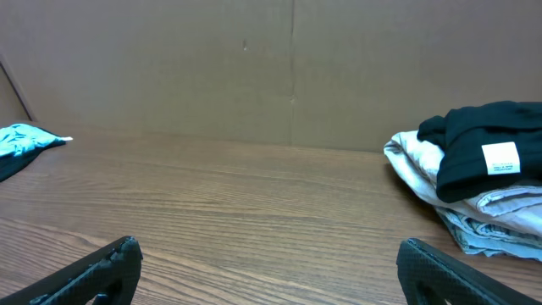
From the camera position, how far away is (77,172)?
55.4cm

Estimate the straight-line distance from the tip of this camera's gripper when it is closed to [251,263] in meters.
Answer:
0.261

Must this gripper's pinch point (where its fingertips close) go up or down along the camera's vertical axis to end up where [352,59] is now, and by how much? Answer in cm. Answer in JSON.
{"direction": "up", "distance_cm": 21.3}

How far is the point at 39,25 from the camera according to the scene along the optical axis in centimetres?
68.6

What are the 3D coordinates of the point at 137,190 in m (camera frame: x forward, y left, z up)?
(0.490, 0.234, -0.069)

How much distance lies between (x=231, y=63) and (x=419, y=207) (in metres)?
0.457

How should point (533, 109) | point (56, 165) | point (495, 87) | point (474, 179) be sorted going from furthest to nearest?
point (56, 165) → point (495, 87) → point (533, 109) → point (474, 179)

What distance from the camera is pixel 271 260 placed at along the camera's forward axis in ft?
1.108

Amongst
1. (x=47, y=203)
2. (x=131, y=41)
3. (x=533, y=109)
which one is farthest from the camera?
(x=131, y=41)

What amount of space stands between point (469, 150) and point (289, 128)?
38.1cm

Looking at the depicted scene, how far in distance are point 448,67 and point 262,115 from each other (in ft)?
1.243

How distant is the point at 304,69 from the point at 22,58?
781mm

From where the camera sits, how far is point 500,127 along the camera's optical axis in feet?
1.082

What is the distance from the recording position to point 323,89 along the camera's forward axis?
57.4 centimetres

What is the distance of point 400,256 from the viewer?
0.094 m

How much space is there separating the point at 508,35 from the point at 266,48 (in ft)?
1.384

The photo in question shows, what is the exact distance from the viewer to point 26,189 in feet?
1.628

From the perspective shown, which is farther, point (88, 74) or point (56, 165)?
point (88, 74)

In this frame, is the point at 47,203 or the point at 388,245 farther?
the point at 47,203

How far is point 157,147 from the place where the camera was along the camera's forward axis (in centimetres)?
65.9

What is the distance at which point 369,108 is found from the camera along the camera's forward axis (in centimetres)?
56.8

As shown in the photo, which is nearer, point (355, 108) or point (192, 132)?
point (355, 108)

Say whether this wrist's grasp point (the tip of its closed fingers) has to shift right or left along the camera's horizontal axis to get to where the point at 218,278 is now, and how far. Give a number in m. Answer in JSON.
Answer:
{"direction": "left", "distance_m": 0.058}

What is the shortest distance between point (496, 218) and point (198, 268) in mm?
345

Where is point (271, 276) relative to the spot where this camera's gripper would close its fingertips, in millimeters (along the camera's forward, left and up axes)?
(222, -4, -110)

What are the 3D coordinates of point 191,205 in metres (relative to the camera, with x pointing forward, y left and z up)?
(0.444, 0.124, -0.087)

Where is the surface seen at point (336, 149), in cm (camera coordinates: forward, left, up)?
(62.8, -15.6, 0.4)
